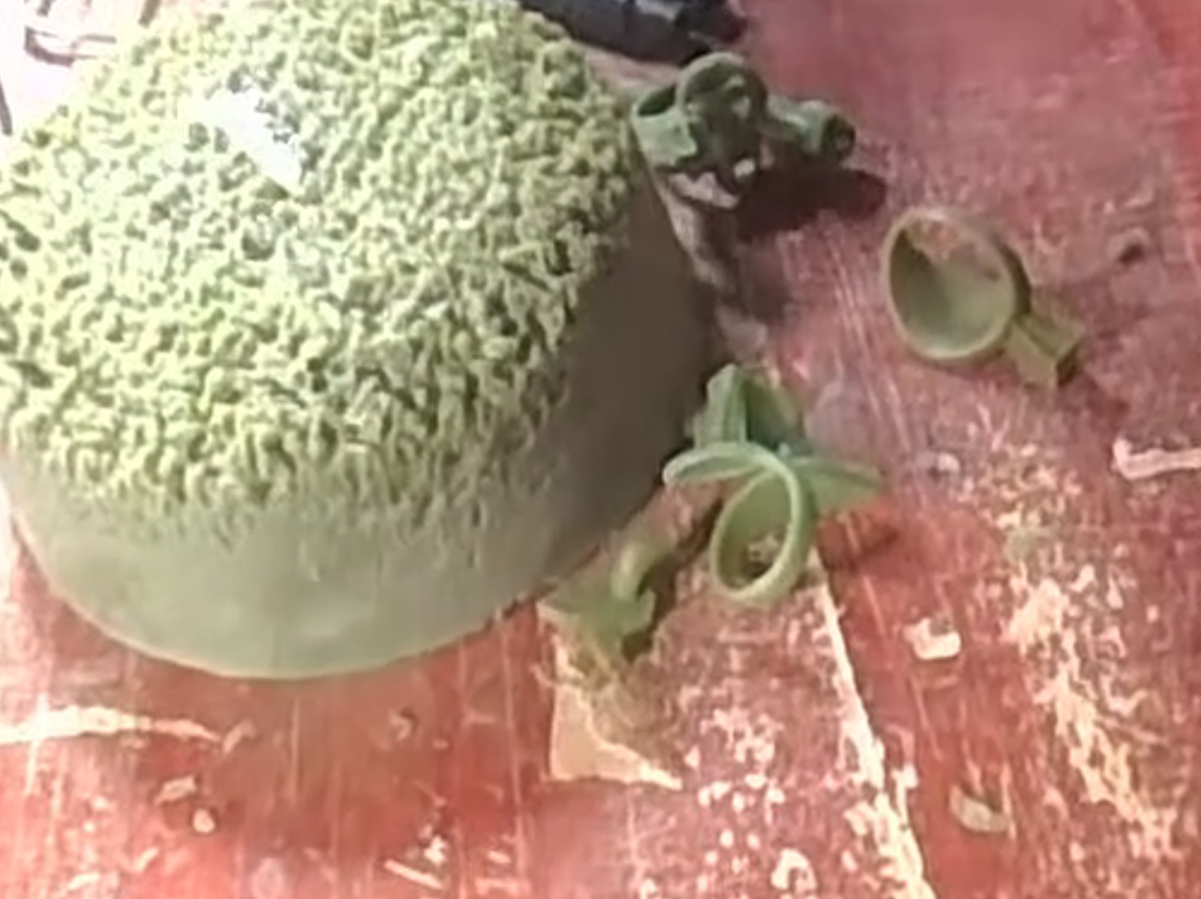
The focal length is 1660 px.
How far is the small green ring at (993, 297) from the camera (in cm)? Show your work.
Endpoints: (892, 317), (1074, 317)
Real span: about 2.8 cm
Span in pixels = 1074 - 892 = 182 px
Depth = focal length * real span / span in pixels = 1660 * 2.8 / 182 = 25.5 cm
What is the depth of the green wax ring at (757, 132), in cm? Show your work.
Endpoints: (670, 78), (841, 171)
Real span: about 3.3 cm
Span in pixels = sqrt((841 - 670)^2 + (171 - 78)^2) = 195 px
Depth = focal length * real span / span in pixels = 1660 * 3.3 / 195 = 28.1 cm
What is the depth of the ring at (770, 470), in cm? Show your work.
Endpoints: (691, 425), (816, 557)
Real span: about 2.6 cm
Span in pixels = sqrt((816 - 691)^2 + (557 - 425)^2) = 182 px
Depth = focal length * real span / span in pixels = 1660 * 2.6 / 182 = 23.7 cm
